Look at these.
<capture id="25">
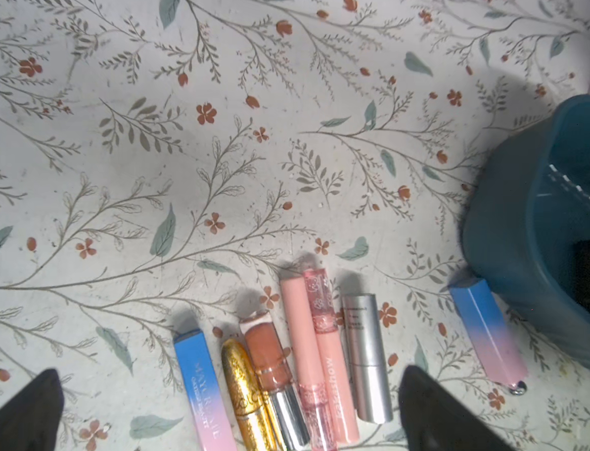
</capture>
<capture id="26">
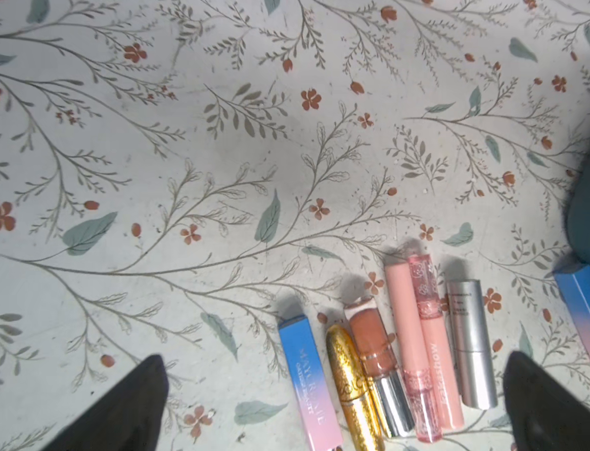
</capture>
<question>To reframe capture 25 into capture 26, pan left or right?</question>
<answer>left</answer>
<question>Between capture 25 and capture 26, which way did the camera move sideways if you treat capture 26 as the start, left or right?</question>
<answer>right</answer>
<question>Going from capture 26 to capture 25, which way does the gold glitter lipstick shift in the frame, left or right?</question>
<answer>left</answer>
